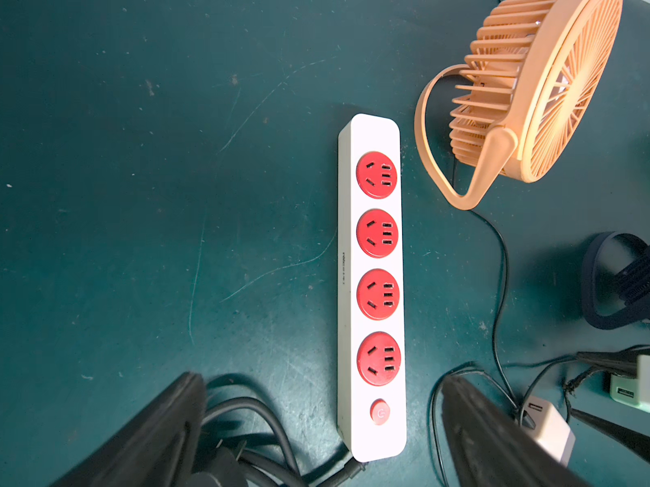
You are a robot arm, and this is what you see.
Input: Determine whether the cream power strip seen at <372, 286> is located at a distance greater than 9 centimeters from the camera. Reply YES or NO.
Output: YES.
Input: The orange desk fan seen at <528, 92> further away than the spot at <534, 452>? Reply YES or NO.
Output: YES.
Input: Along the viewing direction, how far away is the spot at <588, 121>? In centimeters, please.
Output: About 34.7 centimeters.
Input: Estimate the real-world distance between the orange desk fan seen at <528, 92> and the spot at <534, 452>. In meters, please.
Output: Just about 0.192 meters.
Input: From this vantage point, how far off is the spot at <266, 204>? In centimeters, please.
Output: It's about 21.7 centimeters away.
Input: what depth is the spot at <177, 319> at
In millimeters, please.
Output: It's roughly 192 millimeters from the lens.
